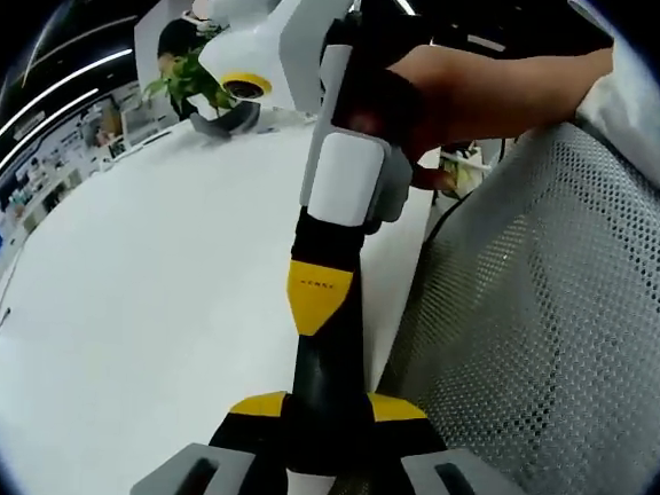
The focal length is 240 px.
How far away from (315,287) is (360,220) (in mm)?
35

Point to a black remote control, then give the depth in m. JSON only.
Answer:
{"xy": [324, 378], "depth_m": 0.105}

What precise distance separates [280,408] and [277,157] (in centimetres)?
36.2

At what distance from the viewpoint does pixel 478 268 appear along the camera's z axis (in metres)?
0.136

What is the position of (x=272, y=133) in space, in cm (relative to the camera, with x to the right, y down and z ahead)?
(-12.5, -25.2, 48.0)

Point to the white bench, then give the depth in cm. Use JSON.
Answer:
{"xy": [144, 309], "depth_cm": 15.8}

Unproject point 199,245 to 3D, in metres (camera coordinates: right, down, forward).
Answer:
(-0.128, -0.004, 0.216)

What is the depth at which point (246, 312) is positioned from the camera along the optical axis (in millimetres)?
161

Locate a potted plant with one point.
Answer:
[197,77]

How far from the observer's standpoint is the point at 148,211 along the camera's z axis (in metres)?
0.277

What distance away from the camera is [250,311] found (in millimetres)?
162

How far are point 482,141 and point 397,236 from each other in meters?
1.134

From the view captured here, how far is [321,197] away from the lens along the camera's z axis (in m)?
0.082

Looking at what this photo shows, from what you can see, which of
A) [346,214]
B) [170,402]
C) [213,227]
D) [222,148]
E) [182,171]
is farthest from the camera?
[222,148]

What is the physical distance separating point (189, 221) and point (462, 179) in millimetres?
1165

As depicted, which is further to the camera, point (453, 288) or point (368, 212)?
point (453, 288)

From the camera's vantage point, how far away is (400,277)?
0.183m

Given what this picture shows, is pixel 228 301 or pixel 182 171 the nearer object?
pixel 228 301

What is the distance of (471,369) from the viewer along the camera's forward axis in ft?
0.328

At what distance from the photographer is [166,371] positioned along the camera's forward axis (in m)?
0.122
